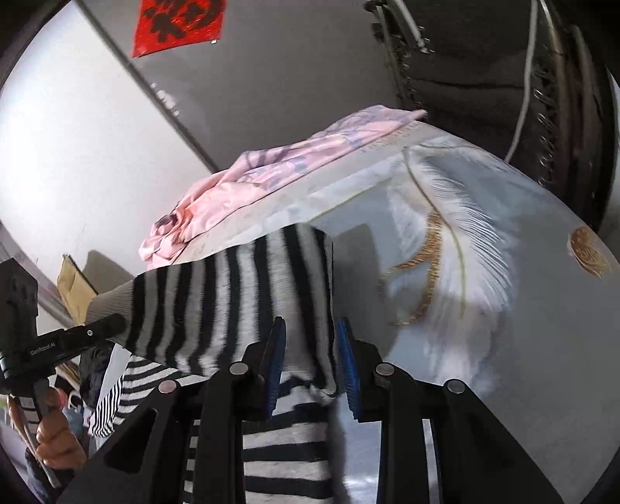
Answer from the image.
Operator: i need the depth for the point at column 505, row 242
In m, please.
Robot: 0.156
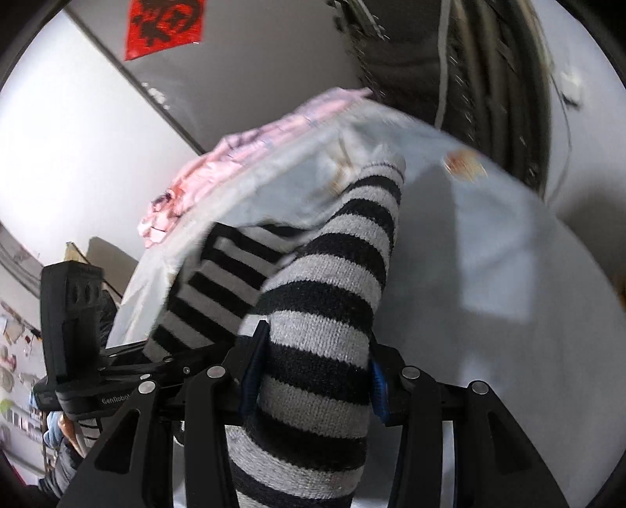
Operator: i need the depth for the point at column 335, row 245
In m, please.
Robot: 0.111
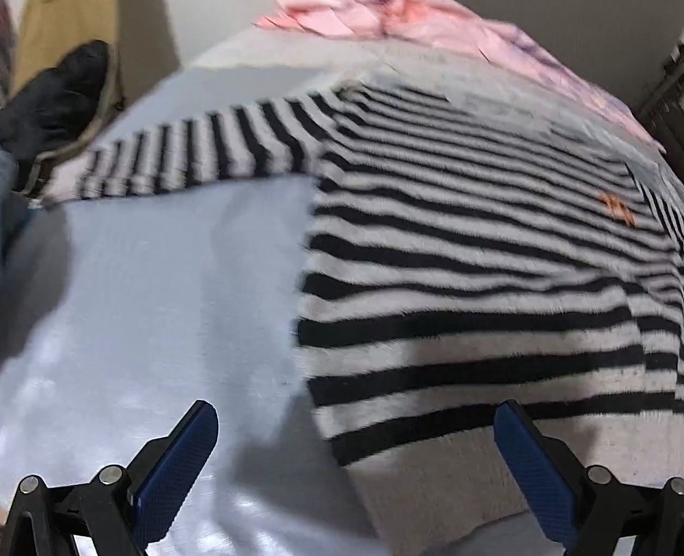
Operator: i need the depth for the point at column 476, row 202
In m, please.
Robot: 0.244
